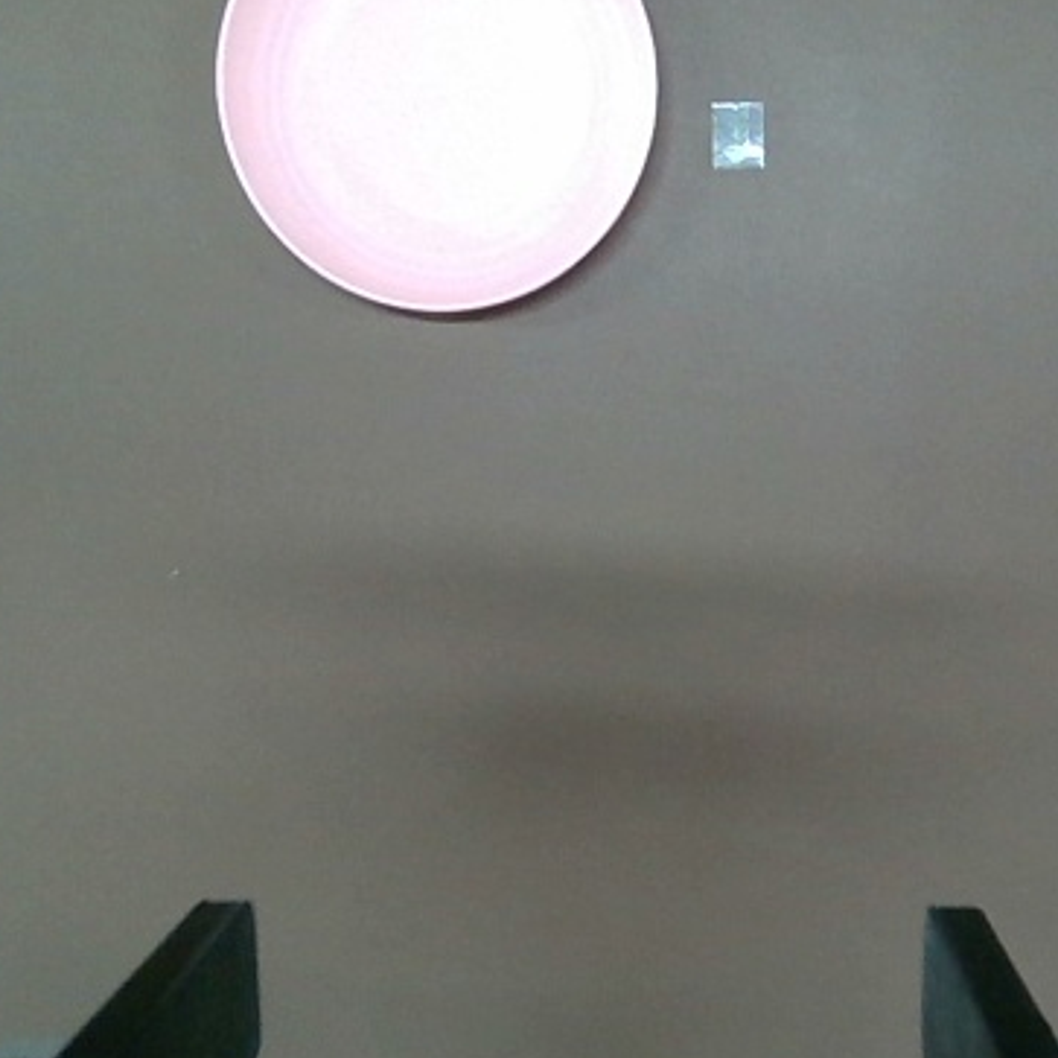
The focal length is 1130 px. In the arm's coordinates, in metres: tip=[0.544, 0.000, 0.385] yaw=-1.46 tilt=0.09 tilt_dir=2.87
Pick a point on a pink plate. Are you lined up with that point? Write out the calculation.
Pink plate: at (438, 83)
Where the gripper would land: (671, 491)
Offset right in the picture ≈ -0.102 m
Offset up in the picture ≈ 0.192 m
Picture right, in the arm's axes = (cos(yaw), sin(yaw)) = (cos(-1.46), sin(-1.46)) = (0.111, -0.994)
Picture up, in the arm's axes = (-sin(yaw), cos(yaw)) = (0.994, 0.111)
Move = offset right × picture right + offset up × picture up = -0.102 × (0.111, -0.994) + 0.192 × (0.994, 0.111) = (0.180, 0.123) m
New position = tip + move = (0.544, 0.000) + (0.180, 0.123) = (0.724, 0.123) m
Length of the move = √(0.180² + 0.123²) = 0.218 m
Lined up (within 0.02 m)? 0.218 ≥ 0.02, so no
